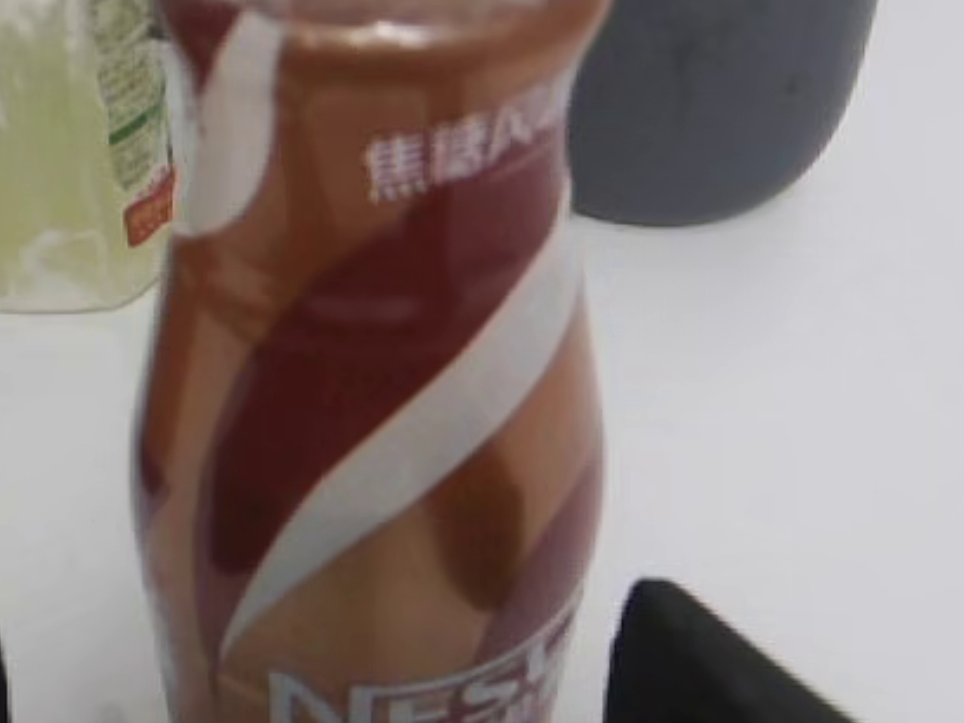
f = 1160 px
Robot, is the brown curvy plastic coffee bottle at (369, 412) under 1.9 inches from your finger tips? (yes/no)
Answer:
yes
